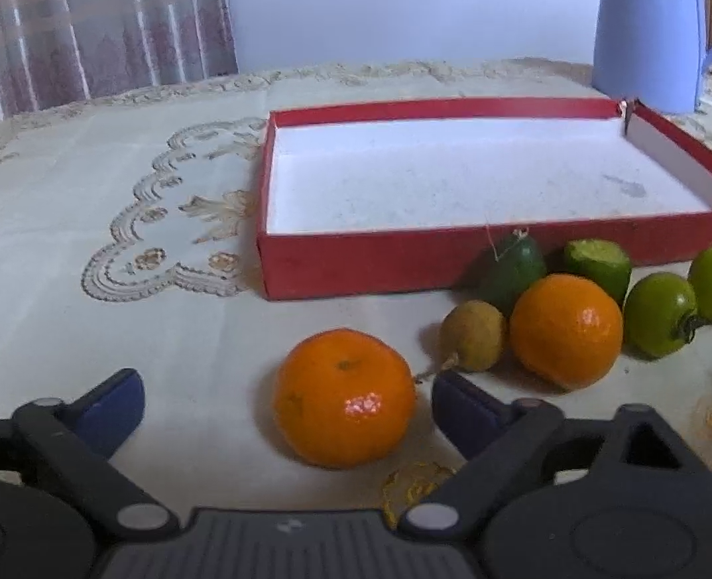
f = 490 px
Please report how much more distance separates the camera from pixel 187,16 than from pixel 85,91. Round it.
28 cm.
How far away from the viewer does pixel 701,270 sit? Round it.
20 cm.
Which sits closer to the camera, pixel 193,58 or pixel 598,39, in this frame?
Pixel 598,39.
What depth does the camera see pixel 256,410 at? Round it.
17 cm.
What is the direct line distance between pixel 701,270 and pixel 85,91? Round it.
104 cm.
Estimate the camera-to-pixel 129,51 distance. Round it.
96 cm.
